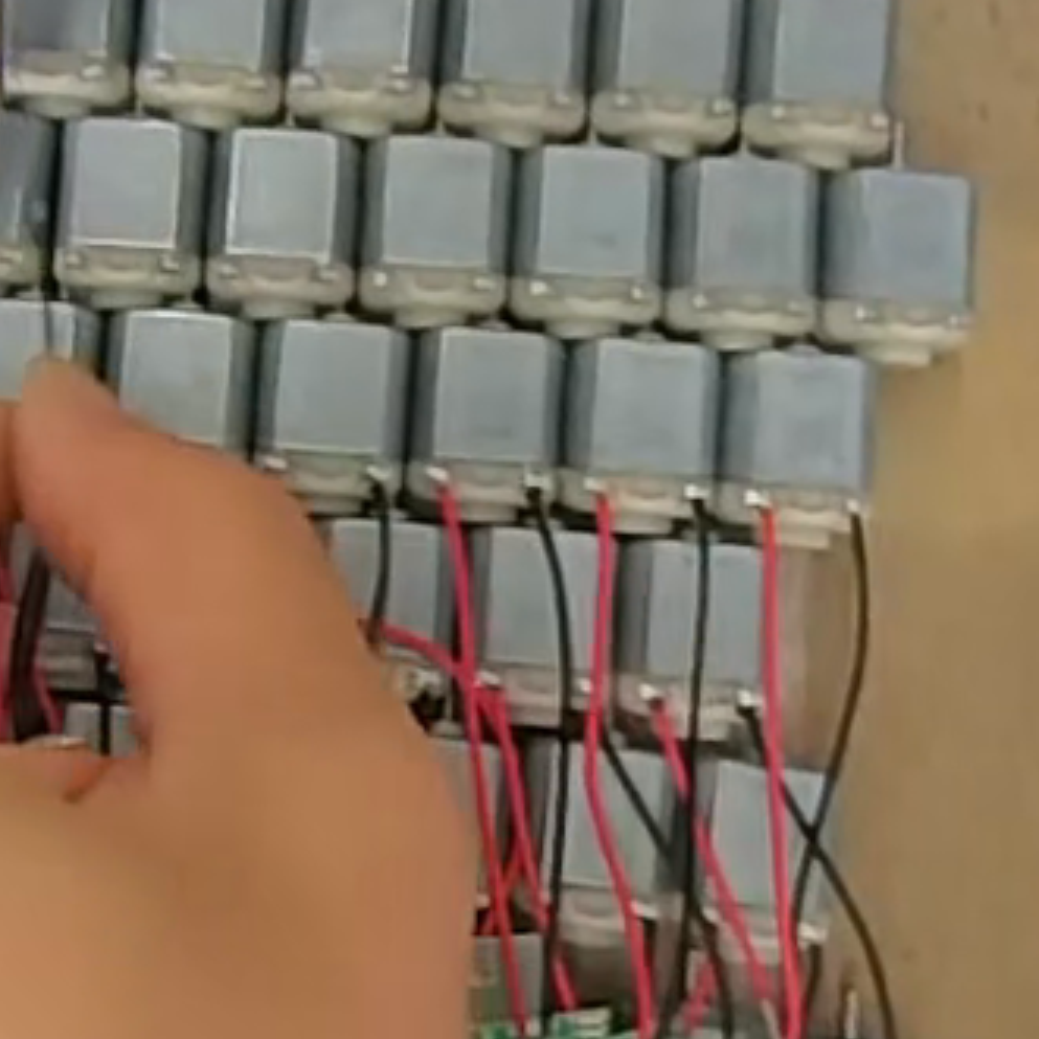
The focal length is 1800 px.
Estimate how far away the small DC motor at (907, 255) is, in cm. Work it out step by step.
Opposite edges: (896, 167), (896, 366)
True size ~ 2.5 cm
Size in pixels = 366 - 167 = 199 px
Depth = focal length * true size / size in pixels = 1800 * 2.5 / 199 = 22.6 cm
